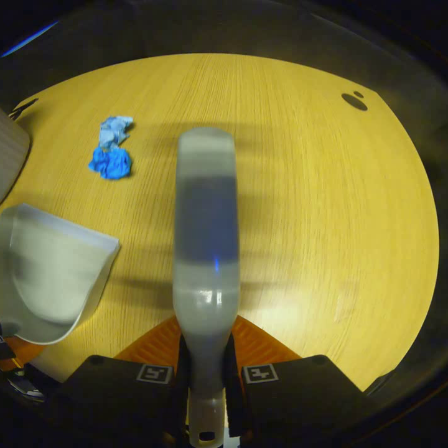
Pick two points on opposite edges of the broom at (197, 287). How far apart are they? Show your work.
Actual size ≈ 3.7 cm
Edges: (173, 287), (239, 287)
Apparent size = 239 - 173 = 66 px
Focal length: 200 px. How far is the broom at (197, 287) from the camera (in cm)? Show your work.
Depth = focal length · actual size / apparent size = 200 · 3.7 / 66 = 11.2 cm
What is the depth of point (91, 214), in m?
0.20
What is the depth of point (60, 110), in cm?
25.4
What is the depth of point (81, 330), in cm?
18.0
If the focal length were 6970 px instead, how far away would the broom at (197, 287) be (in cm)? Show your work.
Depth = focal length · actual size / apparent size = 6970 · 3.7 / 66 = 390.7 cm
